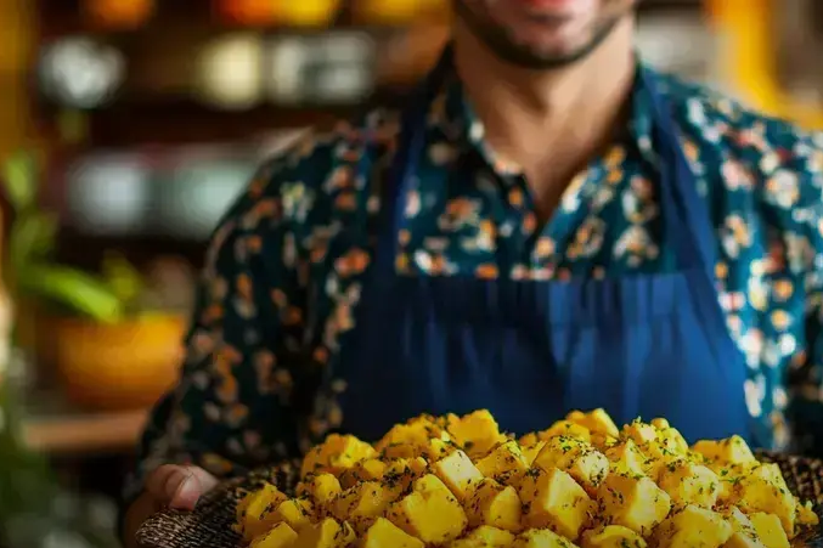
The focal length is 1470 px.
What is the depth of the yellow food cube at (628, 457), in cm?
107.2
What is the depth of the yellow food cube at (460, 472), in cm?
105.3
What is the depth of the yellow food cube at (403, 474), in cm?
105.9
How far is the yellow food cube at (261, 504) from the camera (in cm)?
106.3
